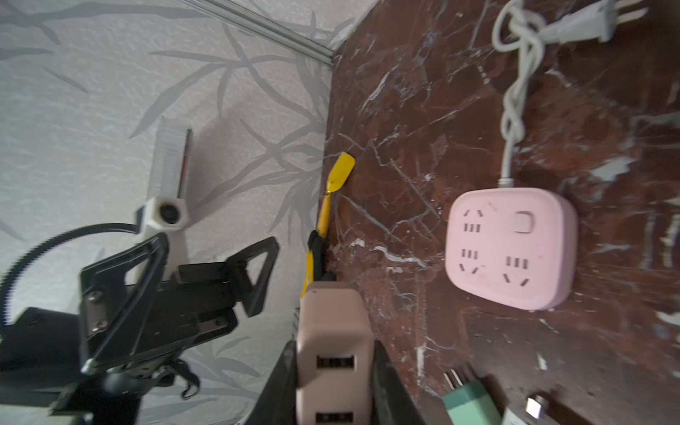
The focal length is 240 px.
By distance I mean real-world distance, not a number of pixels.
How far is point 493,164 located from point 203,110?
0.64m

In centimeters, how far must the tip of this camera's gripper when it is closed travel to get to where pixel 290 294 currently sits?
67.9

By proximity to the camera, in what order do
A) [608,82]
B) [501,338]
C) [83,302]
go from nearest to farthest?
[83,302]
[608,82]
[501,338]

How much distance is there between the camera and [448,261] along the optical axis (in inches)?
10.41

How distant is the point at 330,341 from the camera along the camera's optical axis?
7.8 cm

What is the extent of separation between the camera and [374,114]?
1.549 ft

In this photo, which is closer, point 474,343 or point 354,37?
point 474,343

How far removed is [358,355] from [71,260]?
71.3 cm

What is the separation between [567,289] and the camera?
193 millimetres

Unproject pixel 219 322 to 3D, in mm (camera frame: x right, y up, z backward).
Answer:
(-109, -98, -232)

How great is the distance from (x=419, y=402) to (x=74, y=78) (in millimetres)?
840

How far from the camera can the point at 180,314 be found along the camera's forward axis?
0.20m

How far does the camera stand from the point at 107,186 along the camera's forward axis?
0.53 meters

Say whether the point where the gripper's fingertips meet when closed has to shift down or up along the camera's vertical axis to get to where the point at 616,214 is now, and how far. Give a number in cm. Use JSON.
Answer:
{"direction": "up", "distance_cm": 5.1}

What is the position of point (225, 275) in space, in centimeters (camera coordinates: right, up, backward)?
(-11.4, -6.1, -25.8)

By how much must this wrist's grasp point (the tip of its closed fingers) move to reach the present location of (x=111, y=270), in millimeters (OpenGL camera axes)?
(-150, 14, -69)

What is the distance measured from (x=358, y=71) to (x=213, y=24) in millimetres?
392

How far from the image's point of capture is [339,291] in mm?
101

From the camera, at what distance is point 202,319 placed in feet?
0.73

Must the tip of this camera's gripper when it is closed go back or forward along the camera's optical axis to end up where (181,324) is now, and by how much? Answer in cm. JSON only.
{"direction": "forward", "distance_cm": 10.3}

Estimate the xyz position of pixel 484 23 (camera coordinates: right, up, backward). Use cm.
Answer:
(18.3, 21.4, -28.6)

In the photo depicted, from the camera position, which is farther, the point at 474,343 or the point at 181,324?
the point at 474,343

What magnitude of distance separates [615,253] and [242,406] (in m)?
0.84

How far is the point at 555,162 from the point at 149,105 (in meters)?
0.74

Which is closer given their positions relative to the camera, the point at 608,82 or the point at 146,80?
the point at 608,82

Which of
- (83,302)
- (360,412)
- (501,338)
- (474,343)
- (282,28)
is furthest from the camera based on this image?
(282,28)

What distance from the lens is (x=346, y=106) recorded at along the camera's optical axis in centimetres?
57.9
